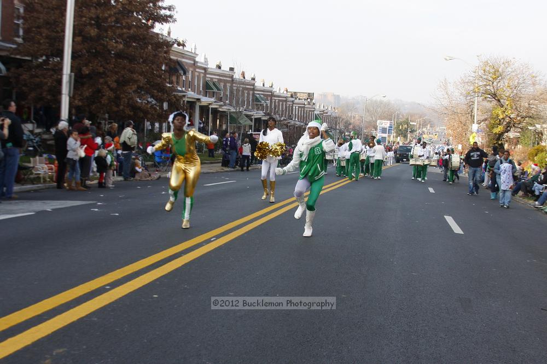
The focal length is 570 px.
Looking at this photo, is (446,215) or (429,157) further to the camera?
(429,157)

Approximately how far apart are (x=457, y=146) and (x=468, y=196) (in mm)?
27531

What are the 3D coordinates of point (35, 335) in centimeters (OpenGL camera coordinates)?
(-178, -115, -423)

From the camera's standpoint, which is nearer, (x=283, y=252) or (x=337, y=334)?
(x=337, y=334)

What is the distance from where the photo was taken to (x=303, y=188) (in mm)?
9484

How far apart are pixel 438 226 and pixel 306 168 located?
3.90 m

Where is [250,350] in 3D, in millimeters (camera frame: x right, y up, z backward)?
(-174, -1265, -4254)

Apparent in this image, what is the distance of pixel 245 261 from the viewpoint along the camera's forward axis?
280 inches

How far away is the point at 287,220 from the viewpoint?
35.7ft

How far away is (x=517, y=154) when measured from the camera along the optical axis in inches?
1398

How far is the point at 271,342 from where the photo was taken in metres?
4.45

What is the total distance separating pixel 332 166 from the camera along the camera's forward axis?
39.7 metres

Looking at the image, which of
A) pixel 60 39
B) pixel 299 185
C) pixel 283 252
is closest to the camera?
pixel 283 252

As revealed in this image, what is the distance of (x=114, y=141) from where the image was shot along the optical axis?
19.0 m

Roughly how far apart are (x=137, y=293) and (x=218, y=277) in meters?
1.05

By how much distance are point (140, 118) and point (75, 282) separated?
20653mm

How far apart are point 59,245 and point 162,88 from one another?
19.1 meters

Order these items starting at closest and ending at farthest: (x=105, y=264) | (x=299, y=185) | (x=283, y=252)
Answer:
(x=105, y=264) → (x=283, y=252) → (x=299, y=185)

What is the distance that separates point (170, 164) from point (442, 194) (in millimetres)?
11855

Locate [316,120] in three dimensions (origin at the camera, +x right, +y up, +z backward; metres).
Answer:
(0.73, 1.05, -9.65)

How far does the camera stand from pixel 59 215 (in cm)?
1045

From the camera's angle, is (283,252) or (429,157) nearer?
(283,252)

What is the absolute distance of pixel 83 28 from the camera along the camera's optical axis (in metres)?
23.9
